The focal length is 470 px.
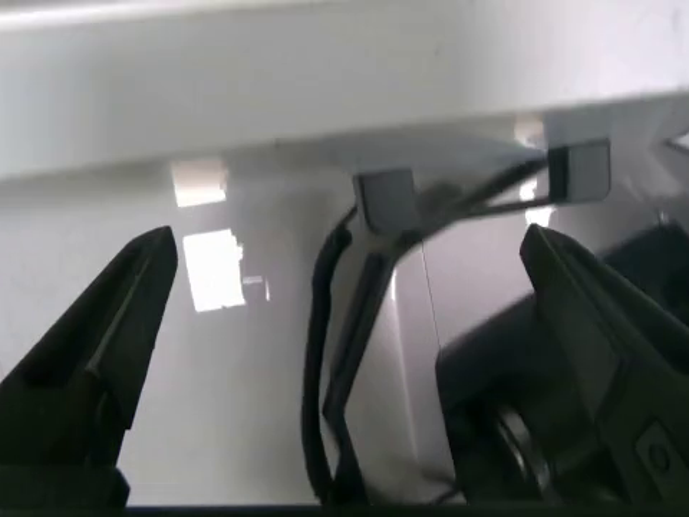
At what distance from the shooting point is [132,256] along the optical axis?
0.108 m

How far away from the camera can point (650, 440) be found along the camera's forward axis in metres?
0.085

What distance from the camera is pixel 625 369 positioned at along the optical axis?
9.0 centimetres

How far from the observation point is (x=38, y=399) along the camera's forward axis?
73 mm

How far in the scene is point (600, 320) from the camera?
9.9 centimetres

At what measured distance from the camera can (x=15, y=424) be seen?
67mm

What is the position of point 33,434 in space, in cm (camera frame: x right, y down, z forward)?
(-4.7, 2.7, 6.8)

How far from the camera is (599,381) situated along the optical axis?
98mm

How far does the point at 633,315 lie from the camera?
0.098m

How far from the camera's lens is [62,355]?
8.2 cm
